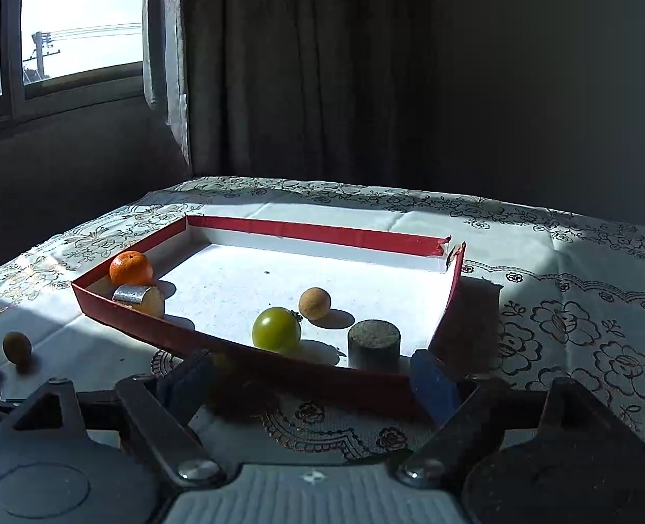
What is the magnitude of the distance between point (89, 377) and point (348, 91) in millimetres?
937

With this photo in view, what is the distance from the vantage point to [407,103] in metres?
1.20

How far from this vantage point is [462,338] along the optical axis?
10.83 inches

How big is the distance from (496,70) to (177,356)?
3.985ft

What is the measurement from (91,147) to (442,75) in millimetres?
1099

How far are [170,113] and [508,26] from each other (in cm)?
102.4

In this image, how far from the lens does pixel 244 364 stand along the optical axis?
0.777ft

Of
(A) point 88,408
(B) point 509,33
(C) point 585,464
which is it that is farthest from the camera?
(B) point 509,33

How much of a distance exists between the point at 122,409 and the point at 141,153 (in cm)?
95.6

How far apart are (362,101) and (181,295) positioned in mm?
941

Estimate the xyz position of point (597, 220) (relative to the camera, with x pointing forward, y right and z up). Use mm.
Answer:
(491, 431, 65)

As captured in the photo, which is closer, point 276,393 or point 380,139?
point 276,393

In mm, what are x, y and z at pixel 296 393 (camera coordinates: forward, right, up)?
(232, -16, -82)

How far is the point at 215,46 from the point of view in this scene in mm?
734

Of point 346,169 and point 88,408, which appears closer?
point 88,408

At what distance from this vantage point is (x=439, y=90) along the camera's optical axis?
3.890ft

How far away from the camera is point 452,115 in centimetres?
119.1

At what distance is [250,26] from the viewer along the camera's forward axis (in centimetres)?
73.6

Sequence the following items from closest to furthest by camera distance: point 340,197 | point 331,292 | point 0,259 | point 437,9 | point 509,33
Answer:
point 331,292 → point 340,197 → point 0,259 → point 509,33 → point 437,9

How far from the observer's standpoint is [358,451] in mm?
193

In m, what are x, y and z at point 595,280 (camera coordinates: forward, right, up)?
(0.336, 0.290, -0.019)

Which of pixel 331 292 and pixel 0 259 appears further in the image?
pixel 0 259

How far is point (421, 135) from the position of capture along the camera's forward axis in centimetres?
127.1
